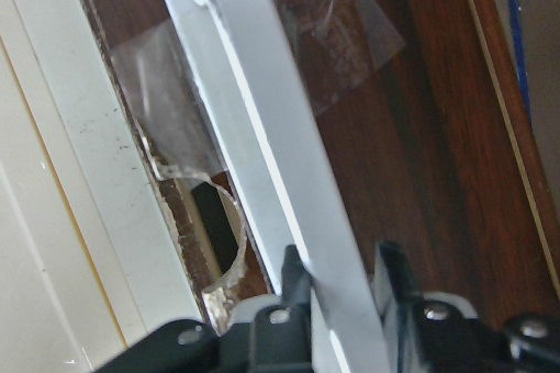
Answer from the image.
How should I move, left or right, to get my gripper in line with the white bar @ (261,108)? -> The side of the gripper that the white bar @ (261,108) is on is the left.
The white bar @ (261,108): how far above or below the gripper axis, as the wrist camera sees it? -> For the arm to point straight at the white bar @ (261,108), its up/down shift in the gripper's own frame is 5.1 cm up.
